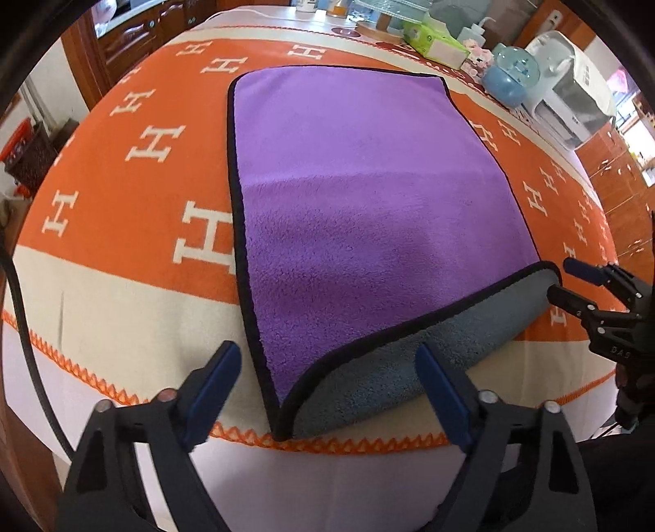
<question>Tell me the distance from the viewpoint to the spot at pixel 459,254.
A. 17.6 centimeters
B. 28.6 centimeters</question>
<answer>A. 17.6 centimeters</answer>
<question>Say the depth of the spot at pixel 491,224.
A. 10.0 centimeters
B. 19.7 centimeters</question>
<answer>B. 19.7 centimeters</answer>
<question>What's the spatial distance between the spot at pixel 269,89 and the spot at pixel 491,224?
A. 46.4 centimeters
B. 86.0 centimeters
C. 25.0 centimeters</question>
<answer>C. 25.0 centimeters</answer>
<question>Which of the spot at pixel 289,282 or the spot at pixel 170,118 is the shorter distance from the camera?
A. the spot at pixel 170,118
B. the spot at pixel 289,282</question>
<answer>B. the spot at pixel 289,282</answer>
